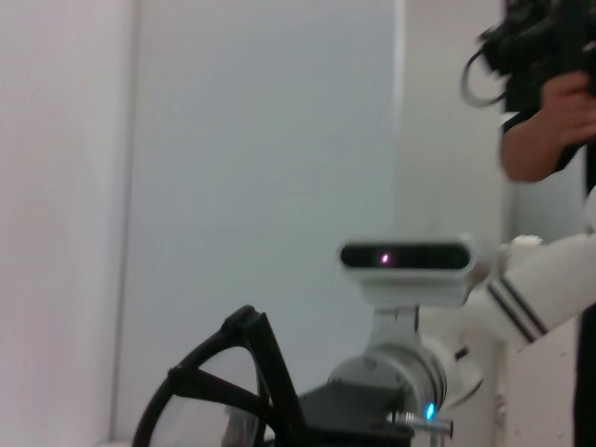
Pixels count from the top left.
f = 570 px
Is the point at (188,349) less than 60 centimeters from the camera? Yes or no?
No
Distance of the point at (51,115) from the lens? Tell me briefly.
The point at (51,115) appears at a camera distance of 69.5 centimeters.
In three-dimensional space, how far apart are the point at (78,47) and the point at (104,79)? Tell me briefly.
The distance of the point at (78,47) from the point at (104,79) is about 7.3 centimeters.
